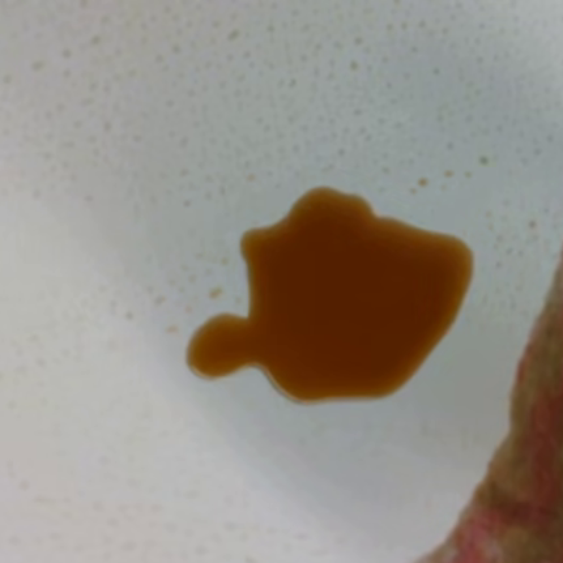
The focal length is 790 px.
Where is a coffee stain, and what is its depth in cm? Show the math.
Location: (337, 311)
Opposite edges: (294, 399), (372, 211)
Apparent size = √((372 - 294)² + (399 - 211)²) = 204 px
Actual size ≈ 5.1 cm
Depth = focal length × actual size / apparent size = 790 × 5.1 / 204 = 19.7 cm
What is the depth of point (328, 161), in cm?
20.0
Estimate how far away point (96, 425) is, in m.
0.20
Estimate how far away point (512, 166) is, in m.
0.20
